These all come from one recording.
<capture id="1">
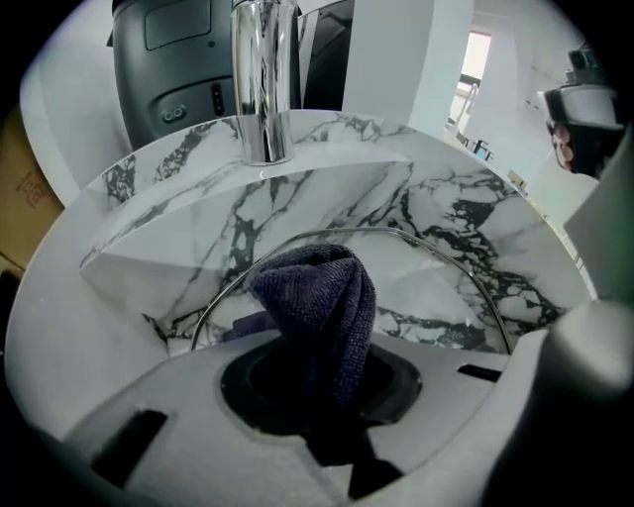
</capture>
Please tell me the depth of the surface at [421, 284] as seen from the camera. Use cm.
18.9 centimeters
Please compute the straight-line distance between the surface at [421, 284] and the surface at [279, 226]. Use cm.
20.8 centimeters
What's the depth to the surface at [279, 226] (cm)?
13.5 centimeters
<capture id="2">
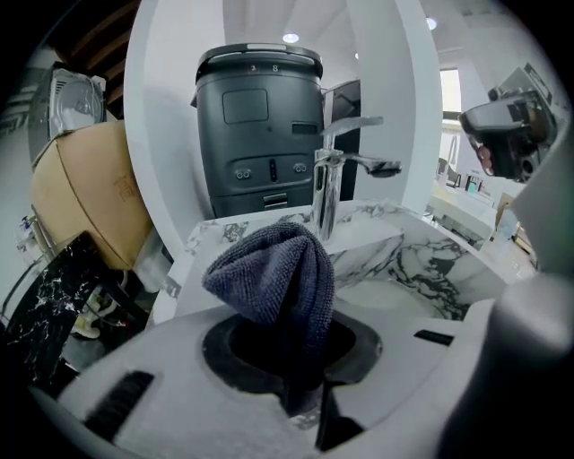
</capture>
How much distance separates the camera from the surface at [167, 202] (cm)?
40.1 centimeters
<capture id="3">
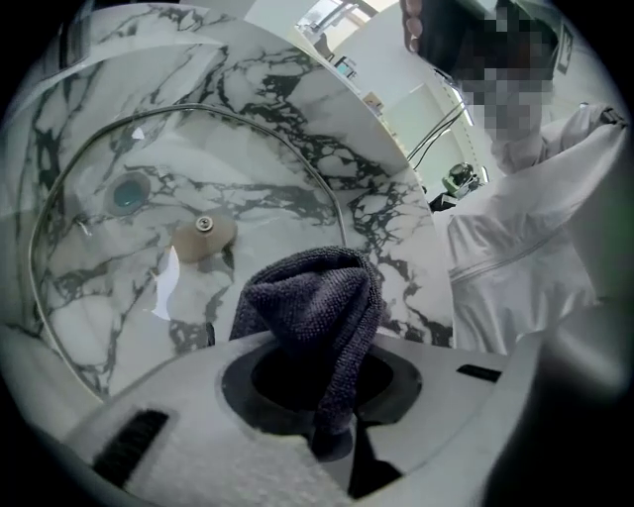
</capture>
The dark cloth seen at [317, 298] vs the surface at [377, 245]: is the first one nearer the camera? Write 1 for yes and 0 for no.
1
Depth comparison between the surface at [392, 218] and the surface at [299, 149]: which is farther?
the surface at [299, 149]
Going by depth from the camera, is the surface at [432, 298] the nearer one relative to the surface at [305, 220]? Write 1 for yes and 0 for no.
1
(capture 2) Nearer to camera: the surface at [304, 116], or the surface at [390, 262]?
the surface at [390, 262]
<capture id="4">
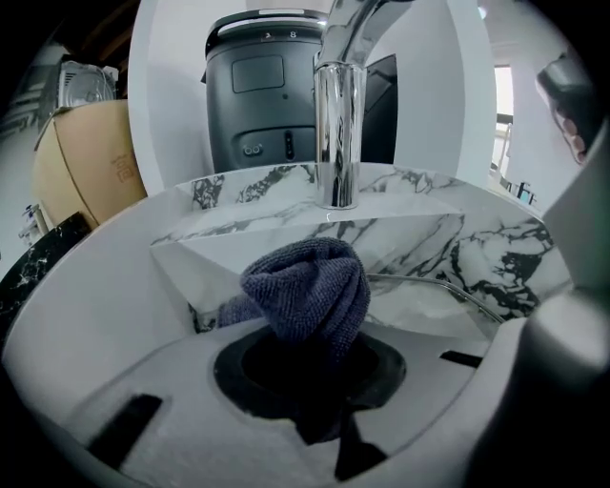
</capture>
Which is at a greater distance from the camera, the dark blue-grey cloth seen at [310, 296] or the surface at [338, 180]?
the surface at [338, 180]
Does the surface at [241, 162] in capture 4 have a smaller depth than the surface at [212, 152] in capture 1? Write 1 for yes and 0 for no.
0
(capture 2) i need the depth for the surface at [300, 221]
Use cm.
25.3 centimeters
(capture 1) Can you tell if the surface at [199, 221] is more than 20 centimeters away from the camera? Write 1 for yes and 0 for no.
0
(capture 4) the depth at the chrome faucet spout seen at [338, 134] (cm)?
10.1 centimeters
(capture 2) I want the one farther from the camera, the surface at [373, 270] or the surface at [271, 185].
the surface at [271, 185]
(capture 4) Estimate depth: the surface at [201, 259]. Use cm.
11.5 centimeters
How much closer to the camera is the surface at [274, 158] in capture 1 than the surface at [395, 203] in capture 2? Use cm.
16.5 centimeters
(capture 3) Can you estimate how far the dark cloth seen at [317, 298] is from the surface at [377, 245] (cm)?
12.2 centimeters
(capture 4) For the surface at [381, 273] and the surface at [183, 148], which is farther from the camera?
the surface at [183, 148]
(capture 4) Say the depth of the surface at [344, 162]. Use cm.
11.7 centimeters
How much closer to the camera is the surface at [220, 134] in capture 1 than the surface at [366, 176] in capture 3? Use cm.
11.7 centimeters
